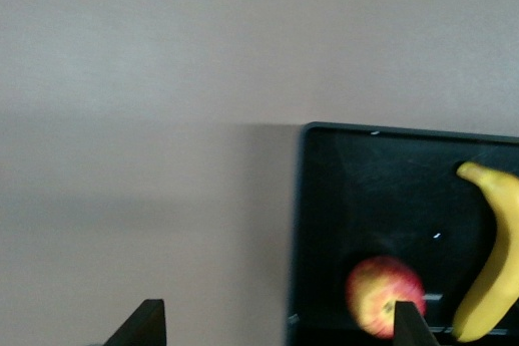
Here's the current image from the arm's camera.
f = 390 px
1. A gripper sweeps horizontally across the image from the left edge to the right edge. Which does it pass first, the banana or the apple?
the apple
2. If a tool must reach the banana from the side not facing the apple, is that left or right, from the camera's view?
right
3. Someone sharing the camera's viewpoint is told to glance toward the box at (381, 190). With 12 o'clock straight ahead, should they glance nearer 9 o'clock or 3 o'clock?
3 o'clock
